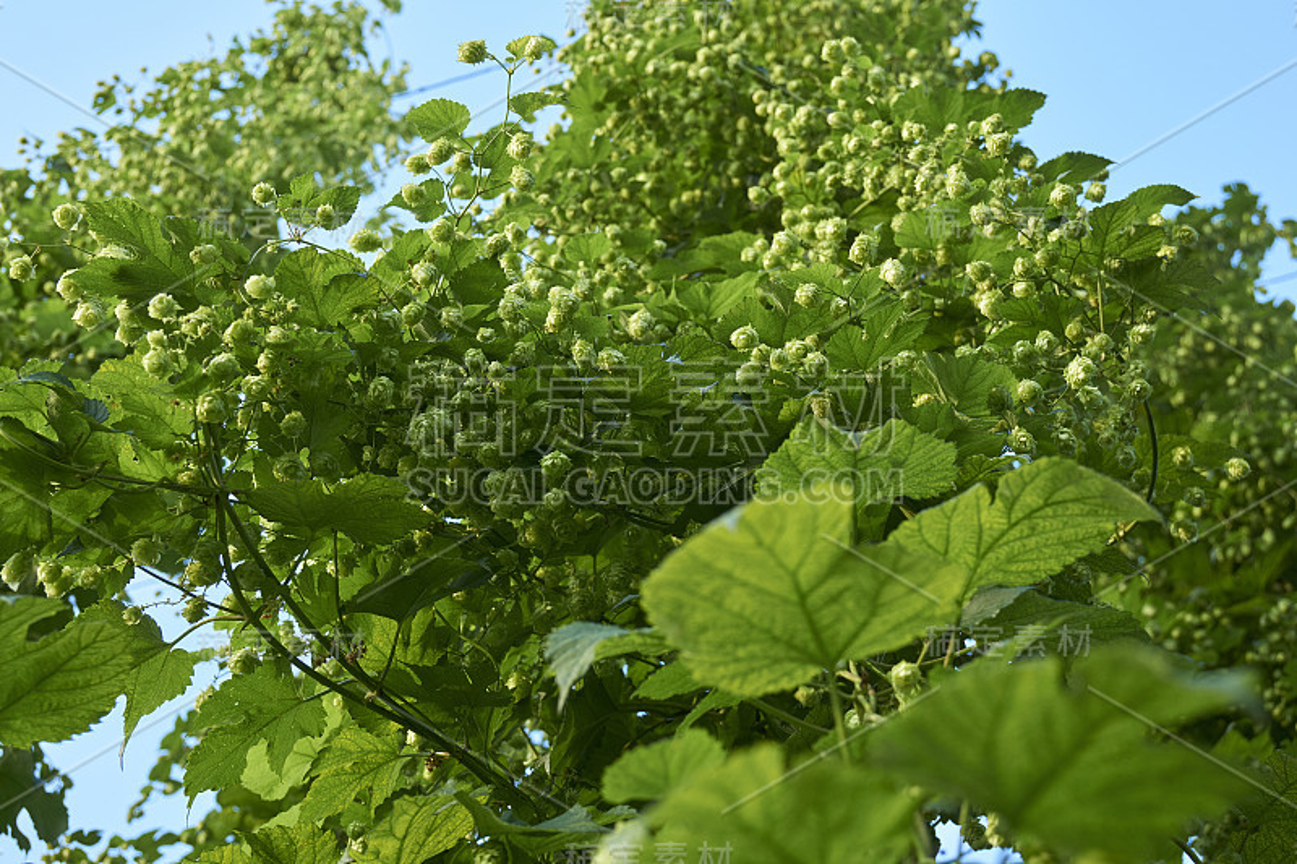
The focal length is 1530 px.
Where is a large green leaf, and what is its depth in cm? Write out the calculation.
Pixel: (791, 595)
Edges: (646, 608), (963, 582)
Span in pixels = sqrt((963 - 646)^2 + (608 - 582)^2) = 318 px
Real span: about 10.1 cm
Depth = focal length * real span / span in pixels = 1530 * 10.1 / 318 = 48.6 cm
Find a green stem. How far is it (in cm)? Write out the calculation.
Pixel: (838, 717)
Edges: (830, 675), (847, 761)
Span in pixels = sqrt((847 - 830)^2 + (761 - 675)^2) = 88 px
Real span: about 2.8 cm
Depth = focal length * real span / span in pixels = 1530 * 2.8 / 88 = 48.7 cm
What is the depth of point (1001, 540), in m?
0.60
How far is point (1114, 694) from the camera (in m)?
0.38
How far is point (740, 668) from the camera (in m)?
0.50
